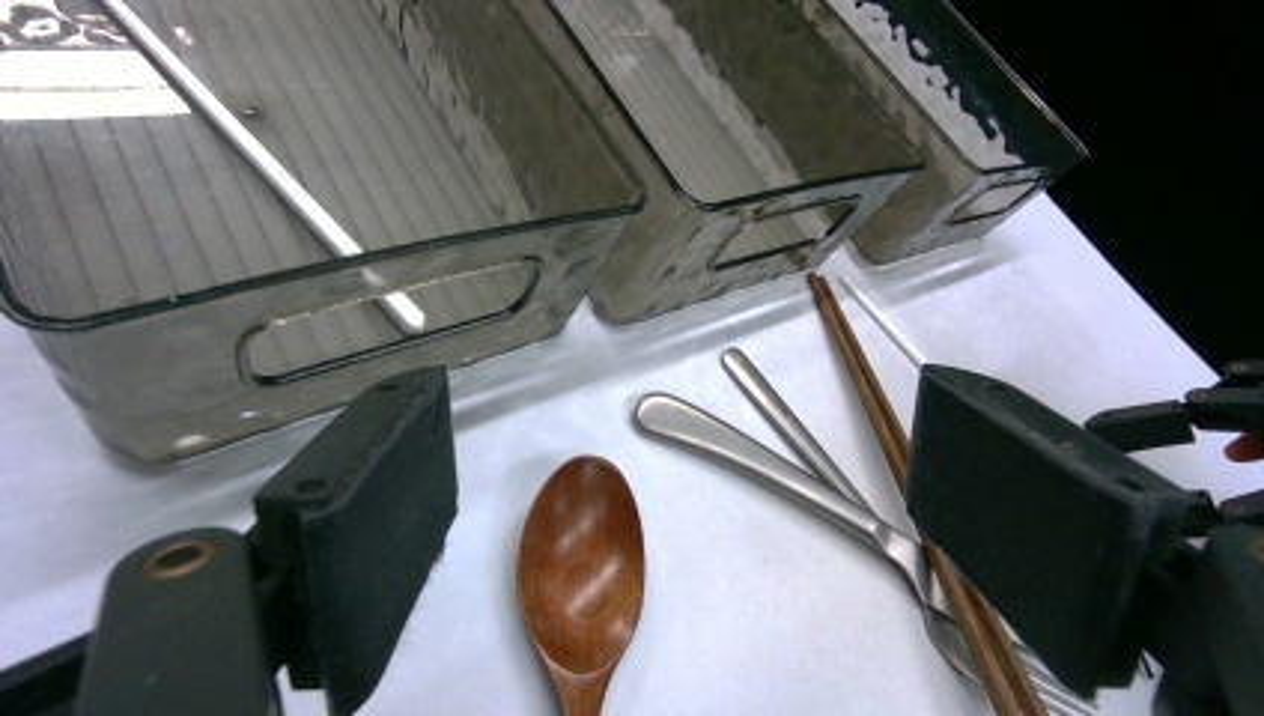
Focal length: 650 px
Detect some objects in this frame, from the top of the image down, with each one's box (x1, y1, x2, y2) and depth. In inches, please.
1. gray transparent plastic bin: [0, 0, 641, 459], 5.1 in
2. gray transparent plastic bin: [516, 0, 921, 322], 14.9 in
3. gray transparent plastic bin: [790, 0, 1088, 266], 17.1 in
4. brown wooden chopstick: [808, 274, 1046, 716], 9.4 in
5. silver metal utensil: [721, 349, 870, 507], 11.3 in
6. silver metal utensil: [632, 394, 1094, 713], 9.9 in
7. brown wooden spoon: [519, 456, 644, 716], 7.9 in

